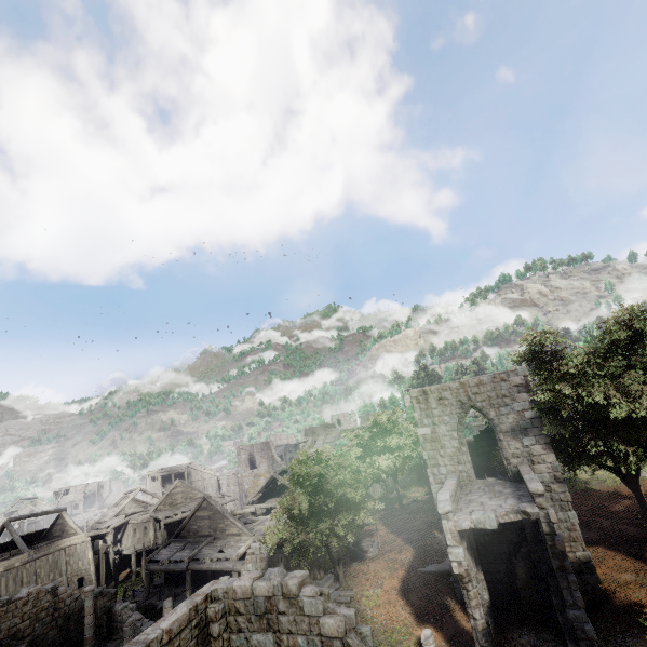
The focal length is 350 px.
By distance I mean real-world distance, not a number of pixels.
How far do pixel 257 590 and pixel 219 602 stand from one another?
1.27 m

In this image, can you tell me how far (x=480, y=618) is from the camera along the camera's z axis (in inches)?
476

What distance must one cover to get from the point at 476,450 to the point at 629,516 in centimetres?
863

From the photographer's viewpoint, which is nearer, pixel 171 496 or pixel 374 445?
pixel 374 445

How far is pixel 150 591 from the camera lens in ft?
88.7

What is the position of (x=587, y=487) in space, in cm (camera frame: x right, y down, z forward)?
(1875, 1188, 2415)

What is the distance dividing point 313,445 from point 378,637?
33.4m

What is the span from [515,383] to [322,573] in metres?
14.7

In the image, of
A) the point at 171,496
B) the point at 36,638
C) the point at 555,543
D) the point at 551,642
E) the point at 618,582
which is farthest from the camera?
the point at 171,496

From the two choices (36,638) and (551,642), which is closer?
(551,642)

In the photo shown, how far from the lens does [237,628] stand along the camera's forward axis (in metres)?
9.61

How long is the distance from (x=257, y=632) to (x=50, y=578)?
34966 millimetres

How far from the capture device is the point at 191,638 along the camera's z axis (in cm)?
894

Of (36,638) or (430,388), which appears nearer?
(430,388)

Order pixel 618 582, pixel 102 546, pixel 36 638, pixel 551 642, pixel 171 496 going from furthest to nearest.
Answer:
pixel 171 496, pixel 102 546, pixel 36 638, pixel 618 582, pixel 551 642

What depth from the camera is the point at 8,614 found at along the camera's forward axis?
19761mm

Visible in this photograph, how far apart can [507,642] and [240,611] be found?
38.3 ft

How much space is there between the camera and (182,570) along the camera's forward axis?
80.2 feet

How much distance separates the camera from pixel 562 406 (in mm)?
15482

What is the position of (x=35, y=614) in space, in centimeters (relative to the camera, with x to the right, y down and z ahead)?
(-1775, 1808, 2076)

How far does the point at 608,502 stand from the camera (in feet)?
71.5

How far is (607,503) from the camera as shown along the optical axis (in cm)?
2173

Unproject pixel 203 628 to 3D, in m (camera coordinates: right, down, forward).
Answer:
(-3.33, 8.57, 9.37)
